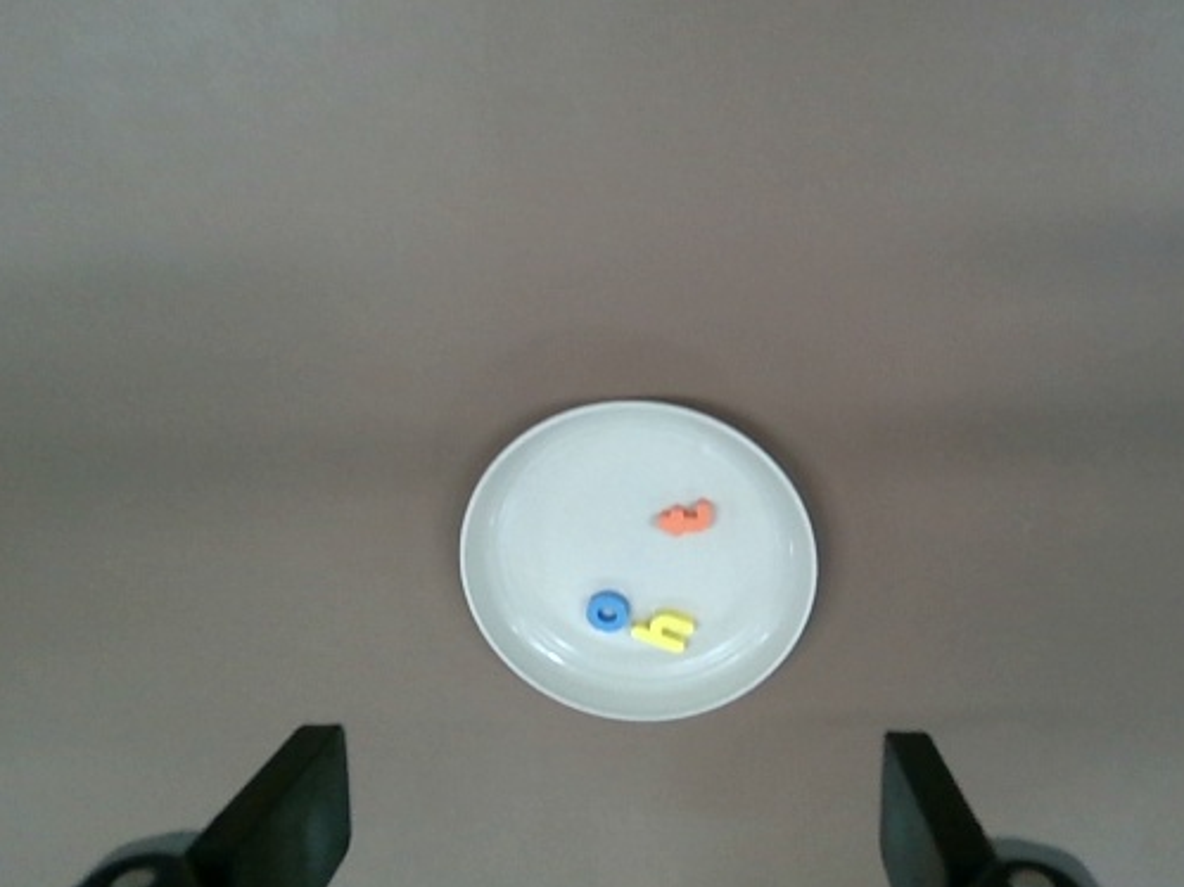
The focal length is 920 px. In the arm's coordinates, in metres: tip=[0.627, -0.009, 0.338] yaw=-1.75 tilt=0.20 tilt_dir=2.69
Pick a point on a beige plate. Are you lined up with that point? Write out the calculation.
Beige plate: at (516, 489)
Spot straight below the gripper: (693, 335)
Gap right in the picture: about -0.099 m
Gap up in the picture: about -0.087 m
Picture right, in the arm's axes = (cos(yaw), sin(yaw)) = (cos(-1.75), sin(-1.75)) = (-0.178, -0.984)
Picture up, in the arm's axes = (-sin(yaw), cos(yaw)) = (0.984, -0.178)
Move = gap right * picture right + gap up * picture up = -0.099 * (-0.178, -0.984) + (-0.087) * (0.984, -0.178) = (-0.068, 0.113) m
Goal = tip + move = (0.627, -0.009) + (-0.068, 0.113) = (0.559, 0.104) m
Distance to move = sqrt((-0.068)^2 + 0.113^2) = 0.132 m
Lined up (within 0.02 m)? 0.132 >= 0.02, so no
